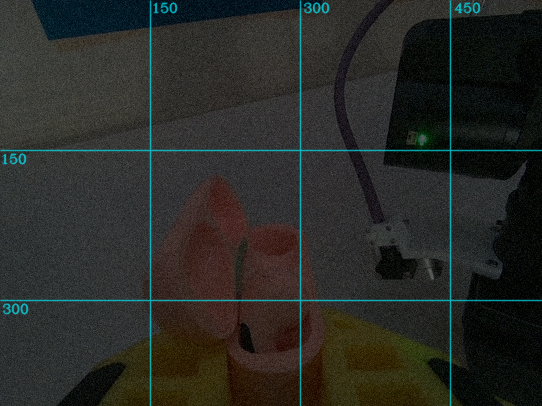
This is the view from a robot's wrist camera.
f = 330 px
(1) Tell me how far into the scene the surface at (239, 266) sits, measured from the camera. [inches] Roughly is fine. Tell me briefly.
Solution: The surface at (239, 266) sits about 3 inches away.
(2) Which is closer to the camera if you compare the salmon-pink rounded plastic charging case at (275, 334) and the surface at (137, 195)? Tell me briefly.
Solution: The nearer one is the salmon-pink rounded plastic charging case at (275, 334).
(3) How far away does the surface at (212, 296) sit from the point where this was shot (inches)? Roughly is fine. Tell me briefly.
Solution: About 3 inches.
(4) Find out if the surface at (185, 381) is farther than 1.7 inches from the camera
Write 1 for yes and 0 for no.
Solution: 1
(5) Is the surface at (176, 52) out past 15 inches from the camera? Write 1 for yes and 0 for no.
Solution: 1
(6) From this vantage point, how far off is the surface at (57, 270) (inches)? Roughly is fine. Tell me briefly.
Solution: Looks like 12 inches.
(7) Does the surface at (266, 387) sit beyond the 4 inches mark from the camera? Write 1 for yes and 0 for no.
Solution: 0
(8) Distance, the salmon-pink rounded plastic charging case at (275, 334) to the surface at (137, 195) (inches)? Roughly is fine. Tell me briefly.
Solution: Looks like 14 inches.
